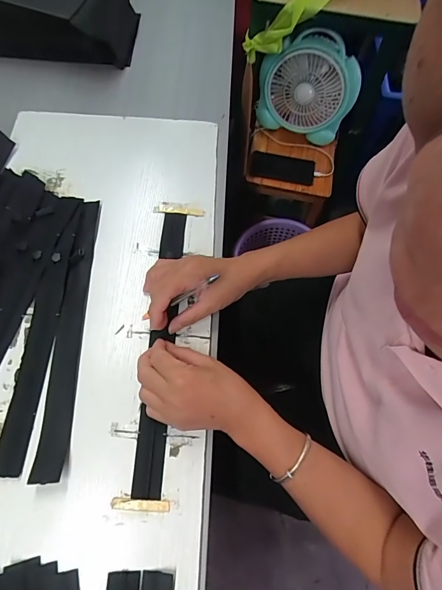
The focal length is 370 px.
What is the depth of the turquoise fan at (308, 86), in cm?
94.4
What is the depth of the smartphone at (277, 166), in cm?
97.0
